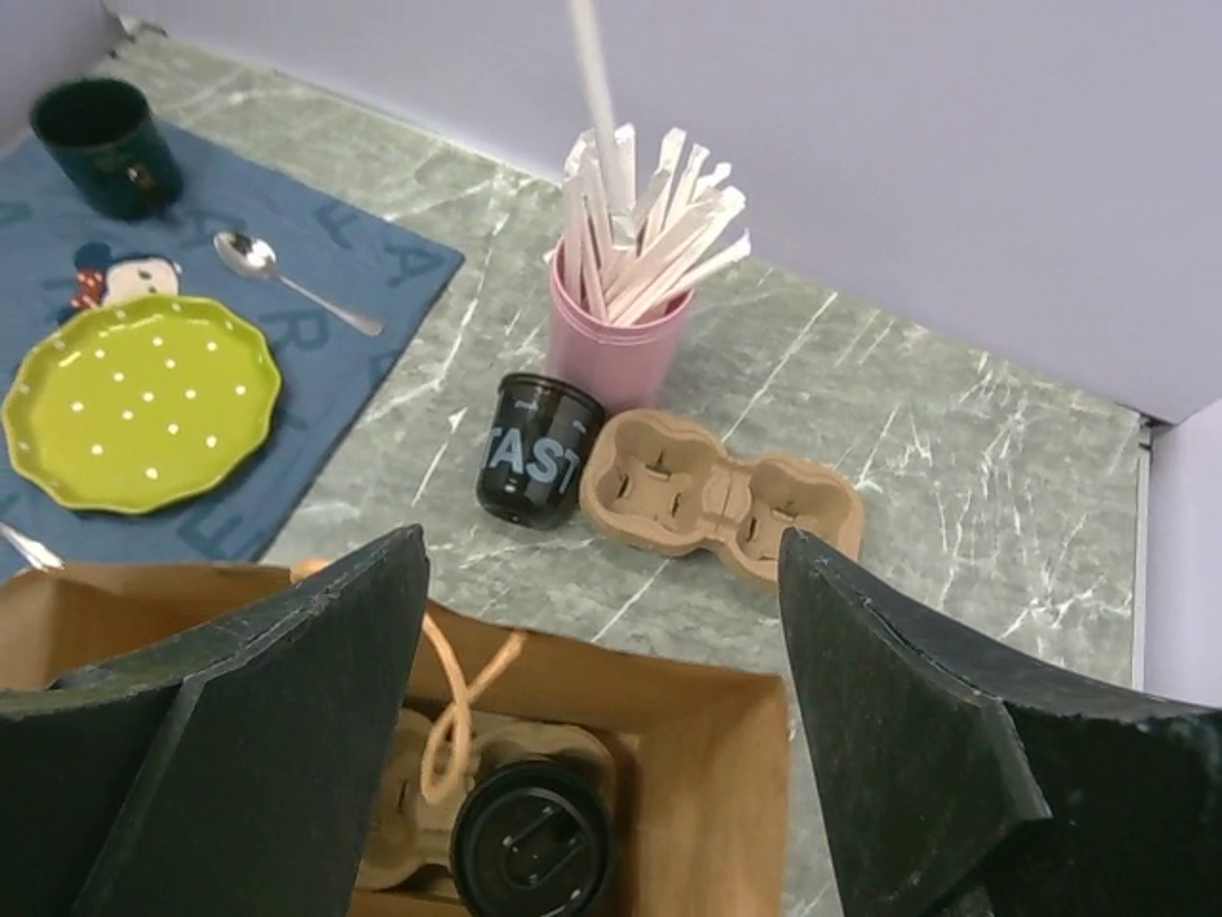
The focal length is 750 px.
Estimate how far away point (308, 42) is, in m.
0.746
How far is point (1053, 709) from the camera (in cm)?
6.1
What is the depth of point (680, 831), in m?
0.360
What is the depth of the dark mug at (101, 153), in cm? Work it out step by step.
Real span ≈ 8.7 cm
Edge pixels: (63, 173), (157, 126)
Span in pixels = sqrt((157 - 63)^2 + (173 - 126)^2) = 105 px
Depth = focal length * real span / span in pixels = 750 * 8.7 / 105 = 62.1 cm
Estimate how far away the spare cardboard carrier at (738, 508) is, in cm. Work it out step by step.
Real span ≈ 21.5 cm
Edge pixels: (588, 458), (858, 548)
Span in pixels = sqrt((858 - 588)^2 + (548 - 458)^2) = 285 px
Depth = focal length * real span / span in pixels = 750 * 21.5 / 285 = 56.6 cm
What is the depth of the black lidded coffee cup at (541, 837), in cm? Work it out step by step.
Real span ≈ 8.8 cm
Edge pixels: (451, 837), (615, 837)
Span in pixels = 615 - 451 = 164 px
Depth = focal length * real span / span in pixels = 750 * 8.8 / 164 = 40.2 cm
